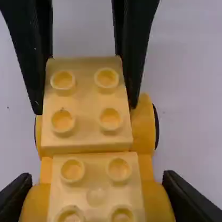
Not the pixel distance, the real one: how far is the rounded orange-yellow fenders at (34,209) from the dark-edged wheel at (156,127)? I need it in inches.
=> 2.6 in
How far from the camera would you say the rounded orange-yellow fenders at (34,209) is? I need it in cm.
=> 7.2 cm
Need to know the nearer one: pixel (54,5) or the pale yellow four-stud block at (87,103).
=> the pale yellow four-stud block at (87,103)
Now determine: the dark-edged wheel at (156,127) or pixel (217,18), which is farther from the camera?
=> pixel (217,18)
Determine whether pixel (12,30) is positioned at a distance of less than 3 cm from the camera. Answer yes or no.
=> no
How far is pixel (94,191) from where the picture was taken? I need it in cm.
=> 7.1 cm
